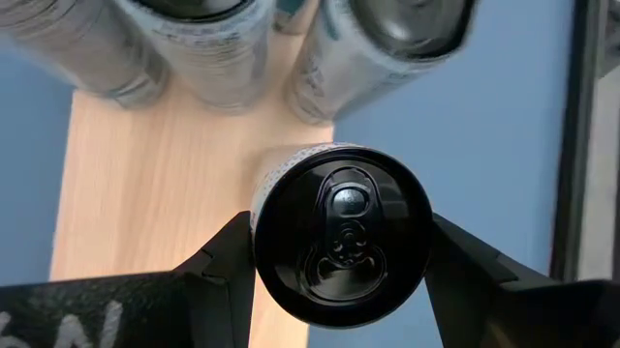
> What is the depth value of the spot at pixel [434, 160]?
In camera coordinates, the spot at pixel [434, 160] has a depth of 326 millimeters.
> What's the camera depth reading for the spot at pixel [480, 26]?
The spot at pixel [480, 26] lies at roughly 345 millimeters from the camera.
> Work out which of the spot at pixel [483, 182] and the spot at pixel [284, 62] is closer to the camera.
Looking at the spot at pixel [483, 182] and the spot at pixel [284, 62], the camera sits closer to the spot at pixel [284, 62].
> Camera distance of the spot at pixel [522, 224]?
Seen from the camera, the spot at pixel [522, 224] lies at a depth of 346 millimeters.
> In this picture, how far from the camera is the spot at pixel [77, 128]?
Relative to the camera, the spot at pixel [77, 128] sits at a depth of 225 millimeters.
